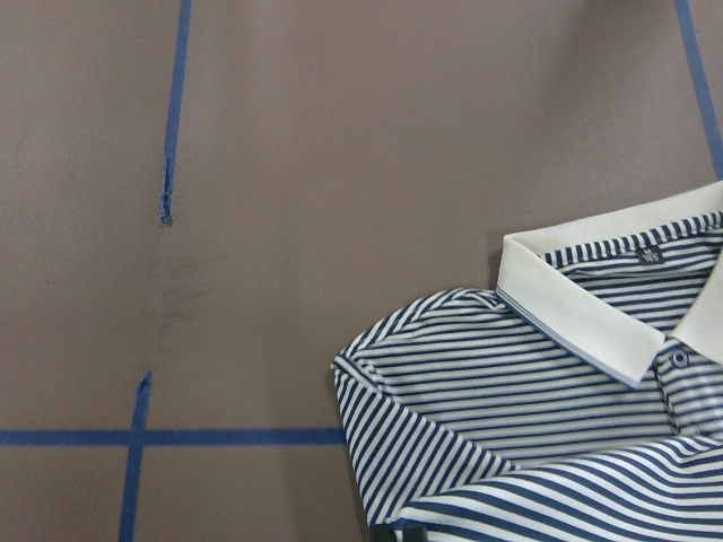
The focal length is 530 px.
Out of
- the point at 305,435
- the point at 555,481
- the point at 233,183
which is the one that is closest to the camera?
the point at 555,481

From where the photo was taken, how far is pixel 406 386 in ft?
1.10

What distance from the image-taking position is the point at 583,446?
12.45 inches

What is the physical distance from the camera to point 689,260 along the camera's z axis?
343 millimetres

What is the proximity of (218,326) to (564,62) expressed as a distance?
32.2 centimetres

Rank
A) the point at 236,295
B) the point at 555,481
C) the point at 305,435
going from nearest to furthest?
the point at 555,481, the point at 305,435, the point at 236,295

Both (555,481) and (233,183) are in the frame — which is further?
(233,183)

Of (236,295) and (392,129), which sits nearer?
(236,295)

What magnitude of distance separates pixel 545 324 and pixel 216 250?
0.23 metres

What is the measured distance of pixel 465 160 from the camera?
0.38m

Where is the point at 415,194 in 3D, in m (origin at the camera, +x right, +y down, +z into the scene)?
(0.038, -0.057, 0.377)

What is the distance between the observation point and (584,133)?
380 millimetres

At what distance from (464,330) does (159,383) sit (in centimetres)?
20.5

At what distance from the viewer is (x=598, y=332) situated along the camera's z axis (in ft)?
1.09

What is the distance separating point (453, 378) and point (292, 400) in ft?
0.34

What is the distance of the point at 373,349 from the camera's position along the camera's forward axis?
34.0 centimetres

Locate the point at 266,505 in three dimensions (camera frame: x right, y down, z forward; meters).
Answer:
(-0.059, 0.142, 0.322)

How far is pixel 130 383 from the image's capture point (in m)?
0.35

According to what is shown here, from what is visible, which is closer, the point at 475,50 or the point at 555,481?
the point at 555,481

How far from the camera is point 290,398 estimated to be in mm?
341

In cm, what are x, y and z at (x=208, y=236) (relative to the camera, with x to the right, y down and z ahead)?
(-11.1, -2.7, 38.0)

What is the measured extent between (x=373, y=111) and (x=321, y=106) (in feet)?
0.13

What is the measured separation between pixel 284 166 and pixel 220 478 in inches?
8.65
